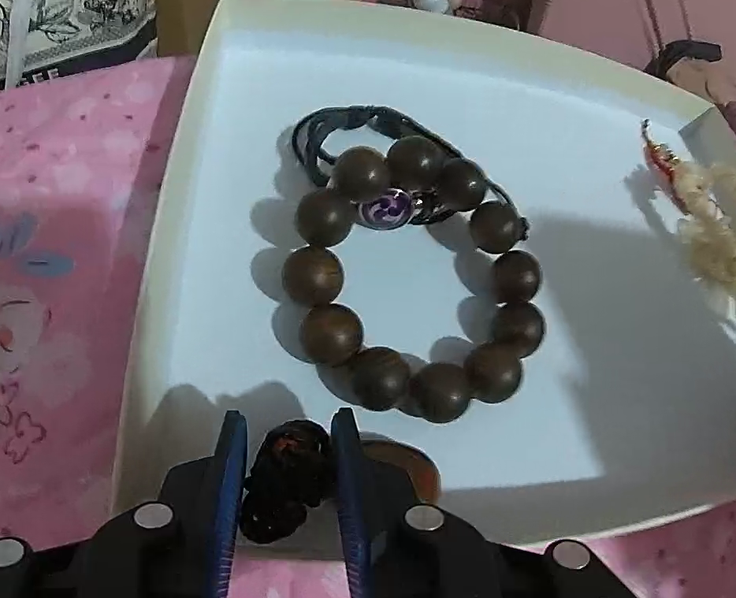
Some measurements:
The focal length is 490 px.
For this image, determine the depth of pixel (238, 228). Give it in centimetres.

In camera coordinates, pixel (238, 228) has a depth of 17.2 cm.

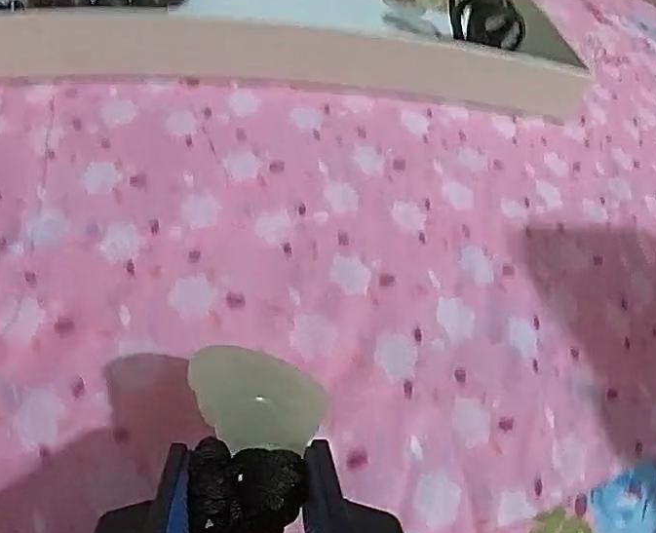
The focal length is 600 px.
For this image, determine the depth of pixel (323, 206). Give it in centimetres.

In camera coordinates, pixel (323, 206) has a depth of 21.7 cm.

